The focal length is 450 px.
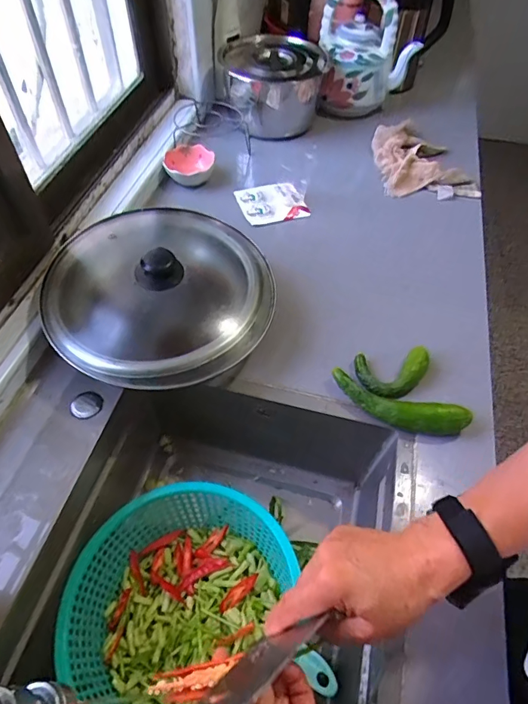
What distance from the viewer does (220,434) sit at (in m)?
0.704

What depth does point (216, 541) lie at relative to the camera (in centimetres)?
62.6

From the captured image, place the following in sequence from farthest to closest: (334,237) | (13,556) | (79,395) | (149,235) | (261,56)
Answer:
1. (261,56)
2. (334,237)
3. (149,235)
4. (79,395)
5. (13,556)

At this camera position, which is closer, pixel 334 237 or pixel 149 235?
pixel 149 235

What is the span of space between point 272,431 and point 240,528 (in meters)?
0.140

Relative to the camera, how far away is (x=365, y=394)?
559 millimetres

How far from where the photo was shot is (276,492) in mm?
705

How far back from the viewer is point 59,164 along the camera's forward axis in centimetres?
69.6

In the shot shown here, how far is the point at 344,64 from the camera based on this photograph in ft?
2.997

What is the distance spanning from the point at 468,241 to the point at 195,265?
1.692 ft

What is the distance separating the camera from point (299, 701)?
0.368 metres

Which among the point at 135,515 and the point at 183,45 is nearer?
the point at 135,515

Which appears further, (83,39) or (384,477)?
(83,39)

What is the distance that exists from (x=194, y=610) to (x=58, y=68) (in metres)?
1.018

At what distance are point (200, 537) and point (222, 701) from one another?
13.44 inches

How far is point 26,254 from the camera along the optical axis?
0.579m

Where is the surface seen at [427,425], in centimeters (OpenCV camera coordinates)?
(19.7, 8.8, 53.7)

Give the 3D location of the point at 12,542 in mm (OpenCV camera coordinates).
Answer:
(-269, 203, 476)

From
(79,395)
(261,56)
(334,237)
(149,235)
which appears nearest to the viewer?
(79,395)

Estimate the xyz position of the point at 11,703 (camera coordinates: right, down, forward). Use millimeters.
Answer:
(-105, 146, 185)

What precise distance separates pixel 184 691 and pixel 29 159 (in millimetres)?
797

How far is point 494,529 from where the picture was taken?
0.350m

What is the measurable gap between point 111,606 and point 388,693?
0.357 metres
